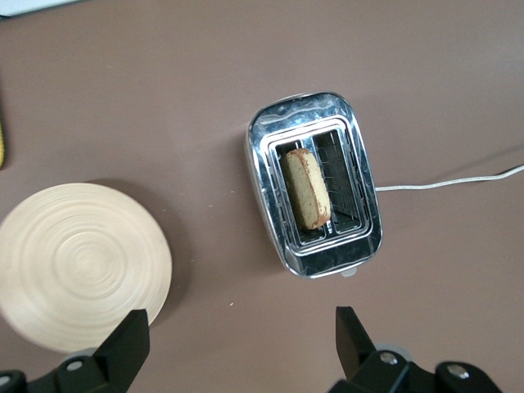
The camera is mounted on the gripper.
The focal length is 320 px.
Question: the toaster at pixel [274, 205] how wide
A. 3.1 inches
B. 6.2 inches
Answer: B. 6.2 inches

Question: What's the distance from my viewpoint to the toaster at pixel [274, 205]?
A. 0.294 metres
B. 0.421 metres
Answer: B. 0.421 metres

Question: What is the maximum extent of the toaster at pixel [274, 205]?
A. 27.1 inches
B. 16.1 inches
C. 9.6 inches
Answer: C. 9.6 inches

